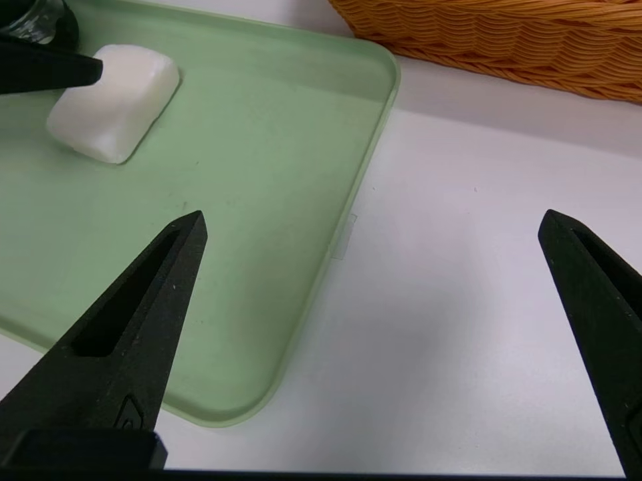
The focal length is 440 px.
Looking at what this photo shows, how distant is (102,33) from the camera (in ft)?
1.217

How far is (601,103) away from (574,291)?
236 mm

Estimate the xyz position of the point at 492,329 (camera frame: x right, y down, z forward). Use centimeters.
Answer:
(9.3, 4.8, 23.0)

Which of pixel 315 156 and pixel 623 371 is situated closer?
pixel 623 371

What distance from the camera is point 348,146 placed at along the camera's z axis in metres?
0.289

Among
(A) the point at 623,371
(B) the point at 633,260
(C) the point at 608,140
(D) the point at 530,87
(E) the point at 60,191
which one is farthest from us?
(E) the point at 60,191

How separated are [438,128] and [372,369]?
6.34 inches

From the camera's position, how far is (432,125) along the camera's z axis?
0.287 metres

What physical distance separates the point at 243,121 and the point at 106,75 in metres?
0.101

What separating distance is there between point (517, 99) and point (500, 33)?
0.054 meters

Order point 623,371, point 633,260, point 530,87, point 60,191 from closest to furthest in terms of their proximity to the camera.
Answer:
point 623,371 → point 633,260 → point 530,87 → point 60,191

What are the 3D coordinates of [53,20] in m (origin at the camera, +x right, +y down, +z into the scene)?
(-0.201, -0.166, 0.331)

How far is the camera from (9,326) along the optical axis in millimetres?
276

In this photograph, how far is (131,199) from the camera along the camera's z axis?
29.9 cm

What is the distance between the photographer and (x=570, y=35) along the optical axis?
0.744ft

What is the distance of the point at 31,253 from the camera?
0.968ft

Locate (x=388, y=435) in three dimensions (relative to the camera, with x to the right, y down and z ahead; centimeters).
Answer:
(3.4, 9.9, 21.9)

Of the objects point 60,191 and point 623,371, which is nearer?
point 623,371

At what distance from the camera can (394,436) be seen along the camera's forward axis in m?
0.218

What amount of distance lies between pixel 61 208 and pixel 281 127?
0.163m

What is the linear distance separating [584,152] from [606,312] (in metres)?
0.217

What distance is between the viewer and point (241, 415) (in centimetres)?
23.4

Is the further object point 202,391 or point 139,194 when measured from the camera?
point 139,194
